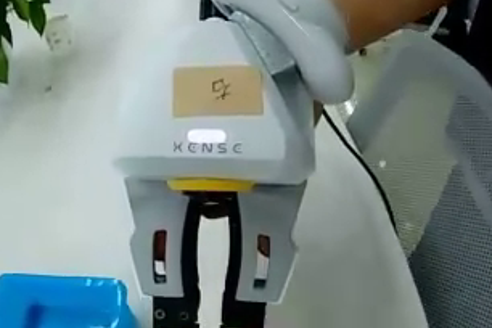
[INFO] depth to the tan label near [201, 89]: 9 cm
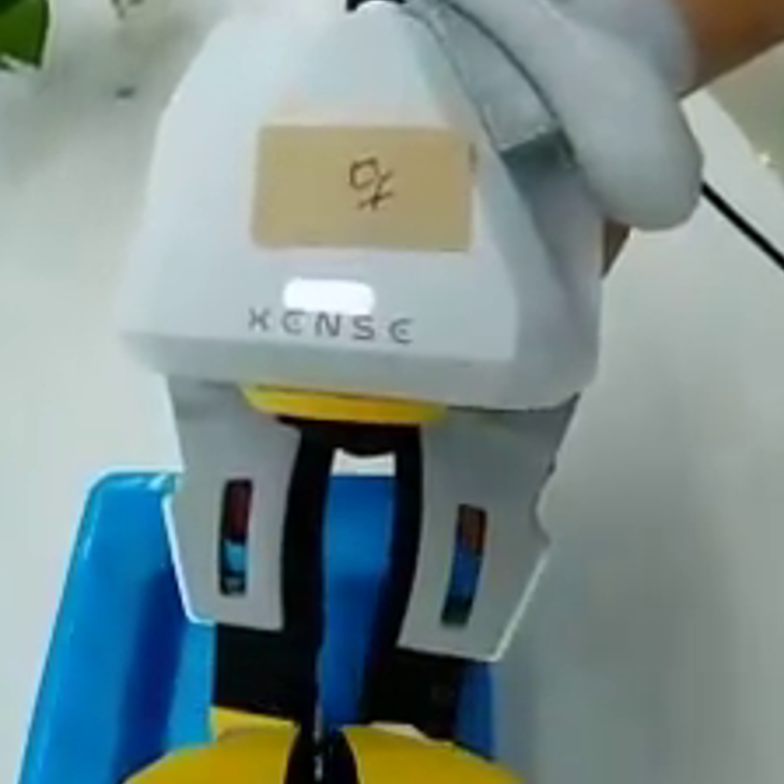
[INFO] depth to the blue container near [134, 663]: 23 cm
